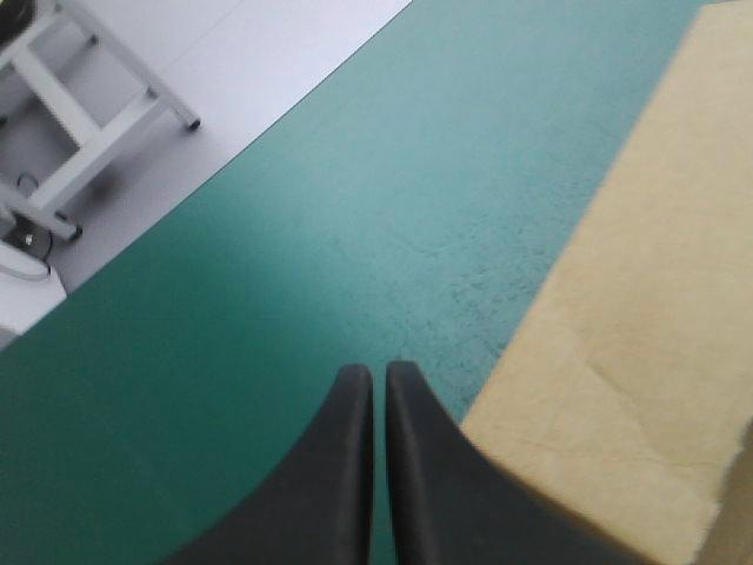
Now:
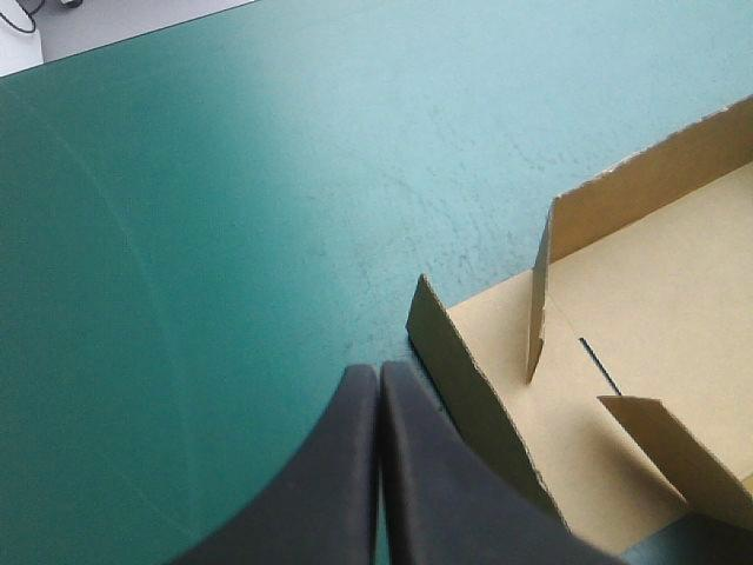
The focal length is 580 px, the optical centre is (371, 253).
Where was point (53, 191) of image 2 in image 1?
[56, 436]
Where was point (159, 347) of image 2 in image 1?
[169, 544]
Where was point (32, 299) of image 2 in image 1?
[61, 539]
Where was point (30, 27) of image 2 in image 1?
[44, 272]
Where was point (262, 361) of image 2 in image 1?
hidden
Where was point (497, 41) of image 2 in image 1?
[367, 163]
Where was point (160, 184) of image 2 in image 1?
[136, 396]
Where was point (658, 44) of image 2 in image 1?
[495, 111]
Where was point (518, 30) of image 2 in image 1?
[381, 146]
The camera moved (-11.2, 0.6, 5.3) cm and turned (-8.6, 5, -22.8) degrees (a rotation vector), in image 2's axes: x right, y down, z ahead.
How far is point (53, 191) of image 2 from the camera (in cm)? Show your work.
Match in image 1: (56, 436)
Lens distortion: small
Corrected for the turn = (56, 436) rotated by (8.6, -5, 22.8) degrees = (-37, 204)
Disparity in x = -37 - 53 = -90 px
Pixels from centre = -37 - 371 = -408 px
Depth = (focal length * move right - pixels from centre * move ahead) / disparity = (580 * (-11.2) - (-408) * 5.3) / (-90) = (-6496 - (-2162.4)) / (-90) = -4333.6 / (-90) = 48.2 cm
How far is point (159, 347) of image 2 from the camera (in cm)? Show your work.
Match in image 1: (169, 544)
Lens distortion: small
Corrected for the turn = (169, 544) rotated by (8.6, -5, 22.8) degrees = (43, 346)
Disparity in x = 43 - 159 = -116 px
Pixels from centre = 43 - 371 = -328 px
Depth = (focal length * move right - pixels from centre * move ahead) / disparity = (580 * (-11.2) - (-328) * 5.3) / (-116) = (-6496 - (-1738.4)) / (-116) = -4757.6 / (-116) = 41.0 cm
